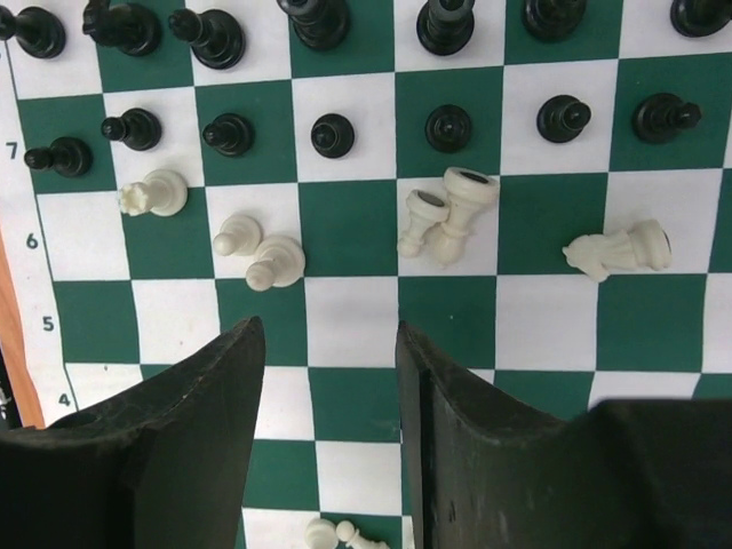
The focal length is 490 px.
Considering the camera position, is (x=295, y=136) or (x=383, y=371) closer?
(x=295, y=136)

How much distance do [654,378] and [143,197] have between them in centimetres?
20.0

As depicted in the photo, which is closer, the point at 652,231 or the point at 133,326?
the point at 652,231

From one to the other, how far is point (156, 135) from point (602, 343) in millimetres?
187

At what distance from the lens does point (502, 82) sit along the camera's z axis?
0.169m

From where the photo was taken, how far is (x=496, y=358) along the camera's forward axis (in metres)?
0.195

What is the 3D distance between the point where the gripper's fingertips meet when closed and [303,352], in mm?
57

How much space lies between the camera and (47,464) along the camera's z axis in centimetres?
4.4

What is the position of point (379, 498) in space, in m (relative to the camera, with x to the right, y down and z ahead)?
(0.006, 0.099, 0.217)

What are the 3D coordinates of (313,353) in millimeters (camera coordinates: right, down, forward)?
(-22, 33, 201)

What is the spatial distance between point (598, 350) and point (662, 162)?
0.234ft

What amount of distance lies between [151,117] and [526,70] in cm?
13.6

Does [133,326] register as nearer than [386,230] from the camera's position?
No

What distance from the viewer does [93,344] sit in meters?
0.210

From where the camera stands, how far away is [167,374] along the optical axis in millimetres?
99

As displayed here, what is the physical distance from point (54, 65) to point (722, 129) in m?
0.241

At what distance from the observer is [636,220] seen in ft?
0.582

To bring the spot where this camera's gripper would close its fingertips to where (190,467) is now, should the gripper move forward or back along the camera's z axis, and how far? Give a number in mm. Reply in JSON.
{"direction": "back", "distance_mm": 72}

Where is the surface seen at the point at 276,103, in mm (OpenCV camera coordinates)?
(-33, -62, 178)

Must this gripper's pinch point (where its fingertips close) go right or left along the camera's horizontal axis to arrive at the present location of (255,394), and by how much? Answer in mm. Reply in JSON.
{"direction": "left", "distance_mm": 18}

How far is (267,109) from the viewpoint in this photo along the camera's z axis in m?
0.178

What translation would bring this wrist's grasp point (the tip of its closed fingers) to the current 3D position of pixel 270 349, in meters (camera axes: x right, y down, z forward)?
(-0.028, 0.014, 0.054)

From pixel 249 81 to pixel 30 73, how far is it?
0.288 ft

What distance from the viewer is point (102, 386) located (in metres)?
0.215

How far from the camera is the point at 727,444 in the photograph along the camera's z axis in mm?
33
